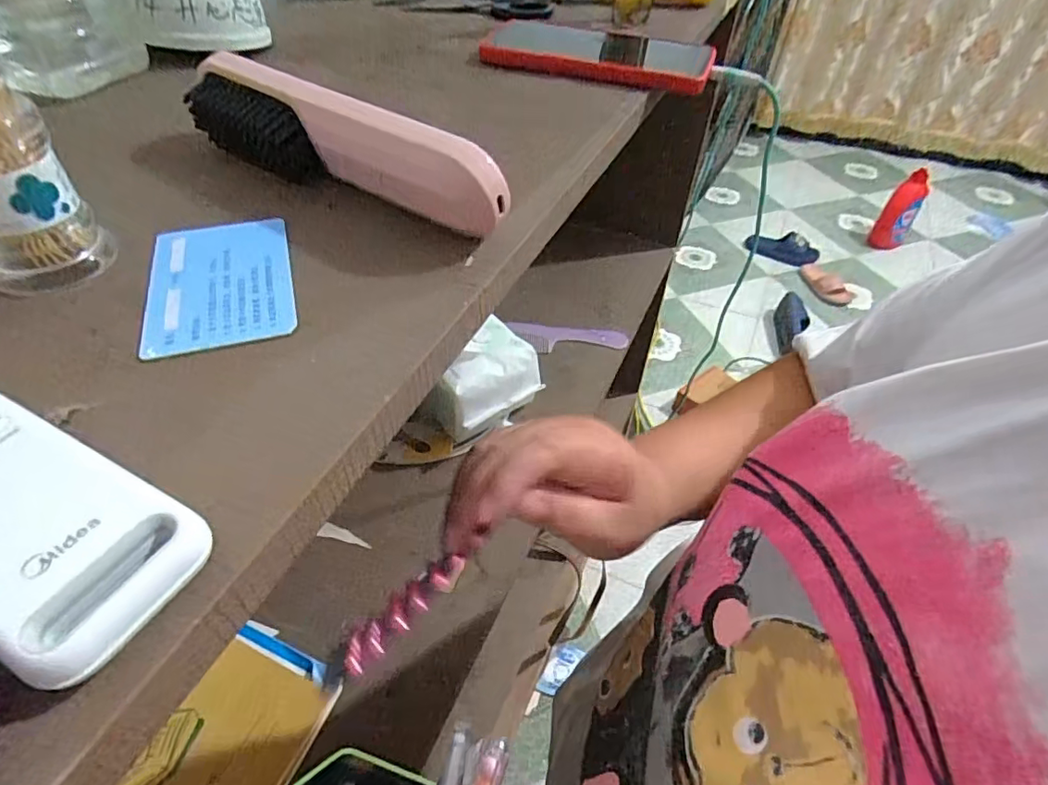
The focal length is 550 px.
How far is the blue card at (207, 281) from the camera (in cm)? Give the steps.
Opposite edges: (144, 304), (294, 283)
Physical span across the view ~ 6.2 cm
Span in the image = sqrt((294 - 144)**2 + (304 - 283)**2) = 151 px
Depth = focal length * physical span / span in the image = 550 * 6.2 / 151 = 22.6 cm
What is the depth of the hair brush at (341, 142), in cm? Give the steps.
Opposite edges: (198, 68), (509, 208)
Physical span across the view ~ 16.1 cm
Span in the image = sqrt((509 - 198)**2 + (208 - 68)**2) = 341 px
Depth = focal length * physical span / span in the image = 550 * 16.1 / 341 = 26.0 cm
